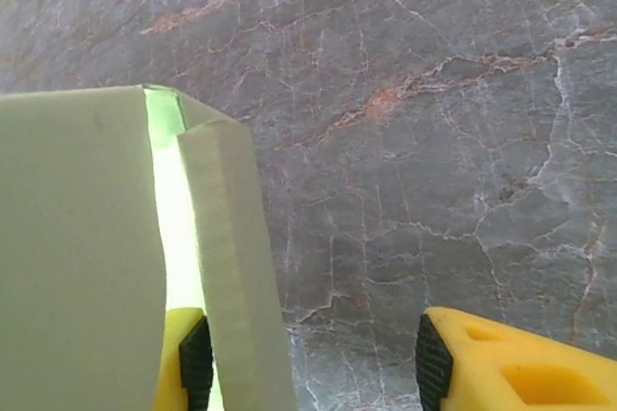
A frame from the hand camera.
> Right or left: which way to slide the gripper toward the paper box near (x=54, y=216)? Tell me briefly.
Pretty sure it's left.
